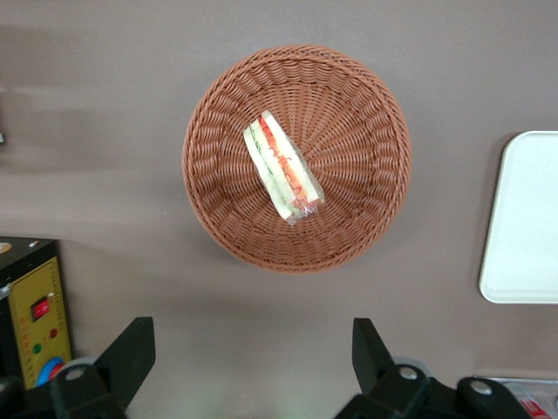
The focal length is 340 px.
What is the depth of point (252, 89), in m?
0.441
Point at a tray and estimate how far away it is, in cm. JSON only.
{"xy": [524, 218], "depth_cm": 50.2}
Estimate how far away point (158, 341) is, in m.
0.576
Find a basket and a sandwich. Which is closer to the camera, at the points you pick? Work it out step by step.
Basket: pixel (366, 227), depth ≈ 46.4 cm
Sandwich: pixel (281, 166), depth ≈ 39.2 cm
Comparison: 39.2 < 46.4
Closer: sandwich
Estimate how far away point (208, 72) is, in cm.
45.5
